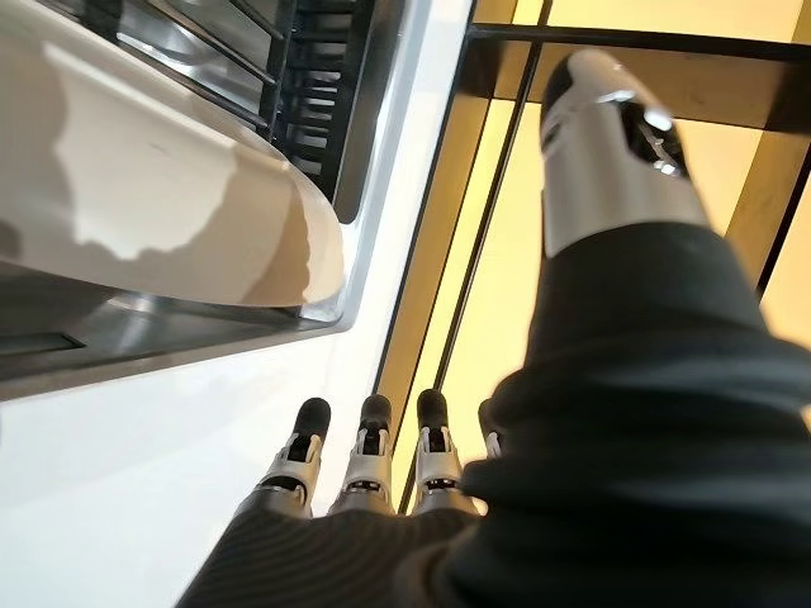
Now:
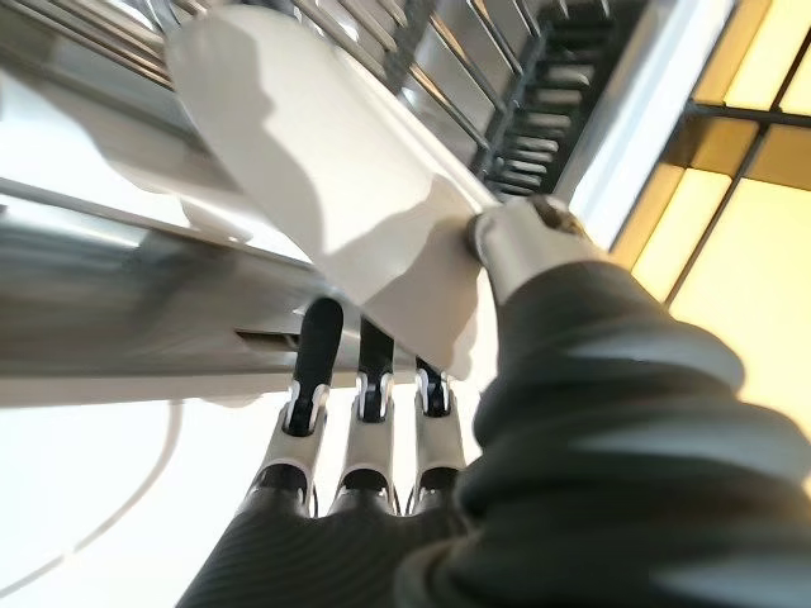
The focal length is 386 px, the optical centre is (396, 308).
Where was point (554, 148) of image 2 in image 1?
[340, 80]
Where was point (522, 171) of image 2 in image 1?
[315, 107]
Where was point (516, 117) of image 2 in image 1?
[300, 48]
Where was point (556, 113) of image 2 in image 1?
[337, 41]
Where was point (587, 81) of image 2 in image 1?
[355, 0]
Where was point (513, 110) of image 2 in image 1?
[293, 41]
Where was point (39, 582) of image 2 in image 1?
out of view
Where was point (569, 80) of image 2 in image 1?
[340, 2]
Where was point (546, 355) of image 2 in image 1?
on the gripper
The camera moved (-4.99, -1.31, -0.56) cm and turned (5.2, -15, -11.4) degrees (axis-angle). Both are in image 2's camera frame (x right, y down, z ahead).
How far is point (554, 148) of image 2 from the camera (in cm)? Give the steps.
Same point in image 1: (340, 80)
Lens distortion: small
With the camera's turn undone = (340, 80) rotated by (-5.2, 15, 11.4) degrees = (483, 126)
Shift in x = 483 - 554 = -71 px
Pixels from centre = 483 - 396 = 87 px
Depth = (focal length × move right - pixels from centre × move ahead) / shift = (386 × (-4.99) - 87 × (-0.56)) / (-71) = (-1926.14 - (-48.72)) / (-71) = -1877.42 / (-71) = 26.4 cm
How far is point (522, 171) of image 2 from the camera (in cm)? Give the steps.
Same point in image 1: (315, 107)
Lens distortion: small
With the camera's turn undone = (315, 107) rotated by (-5.2, 15, 11.4) degrees = (454, 149)
Shift in x = 454 - 522 = -68 px
Pixels from centre = 454 - 396 = 58 px
Depth = (focal length × move right - pixels from centre × move ahead) / shift = (386 × (-4.99) - 58 × (-0.56)) / (-68) = (-1926.14 - (-32.48)) / (-68) = -1893.66 / (-68) = 27.8 cm
